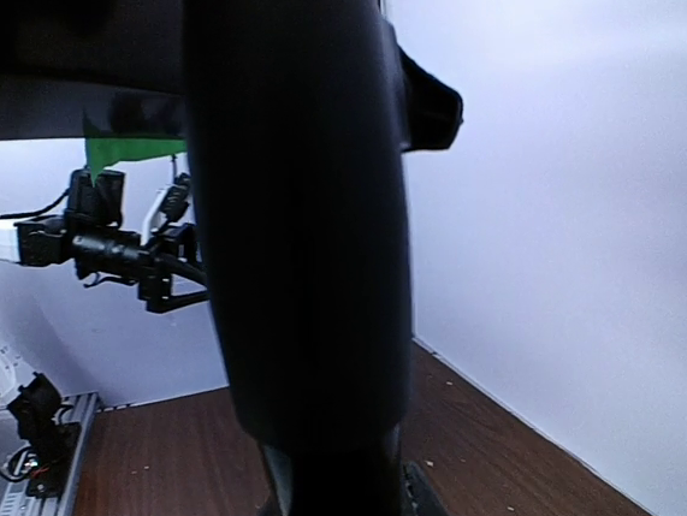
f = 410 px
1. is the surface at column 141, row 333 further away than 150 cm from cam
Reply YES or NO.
NO
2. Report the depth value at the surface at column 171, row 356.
The surface at column 171, row 356 sits about 78.2 cm away.
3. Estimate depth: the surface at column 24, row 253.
Roughly 40.9 cm from the viewpoint.
